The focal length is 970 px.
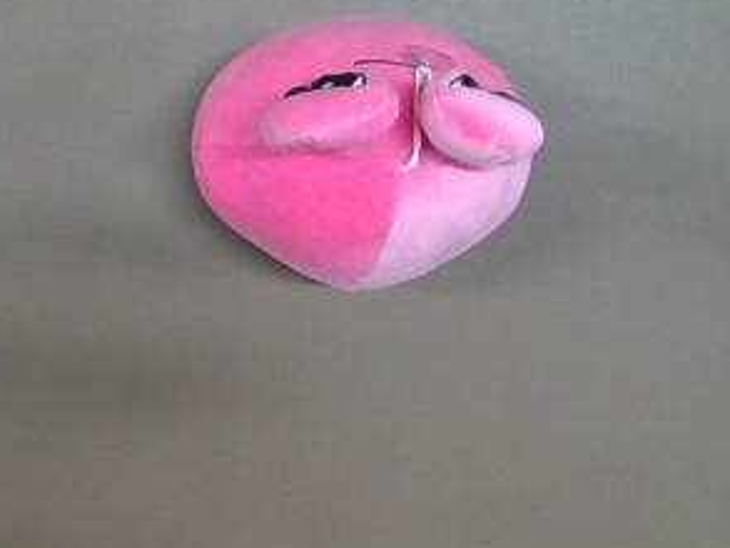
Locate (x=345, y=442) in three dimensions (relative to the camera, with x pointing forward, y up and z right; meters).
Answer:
(0.655, -0.113, -0.015)

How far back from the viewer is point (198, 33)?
0.601m

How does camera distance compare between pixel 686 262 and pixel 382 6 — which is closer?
pixel 382 6

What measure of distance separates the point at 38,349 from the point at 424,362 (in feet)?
0.848

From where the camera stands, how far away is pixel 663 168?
0.636 meters

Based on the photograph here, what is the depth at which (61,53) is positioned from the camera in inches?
23.51

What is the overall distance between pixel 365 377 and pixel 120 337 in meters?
0.165

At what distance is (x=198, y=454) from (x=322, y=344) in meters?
0.114

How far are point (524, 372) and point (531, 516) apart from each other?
10.2 cm

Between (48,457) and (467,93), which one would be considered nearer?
(467,93)

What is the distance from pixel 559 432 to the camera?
663 mm

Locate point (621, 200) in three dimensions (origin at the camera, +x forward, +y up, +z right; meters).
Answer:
(0.638, 0.047, 0.162)

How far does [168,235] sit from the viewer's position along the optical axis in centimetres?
62.2

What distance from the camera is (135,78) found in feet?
1.979

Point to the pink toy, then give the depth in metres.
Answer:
[365, 150], 0.465 metres

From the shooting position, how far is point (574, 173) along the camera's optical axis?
0.633 metres

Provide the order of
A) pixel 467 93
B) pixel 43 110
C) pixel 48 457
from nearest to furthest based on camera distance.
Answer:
pixel 467 93 → pixel 43 110 → pixel 48 457

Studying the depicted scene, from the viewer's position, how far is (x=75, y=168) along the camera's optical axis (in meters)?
0.611
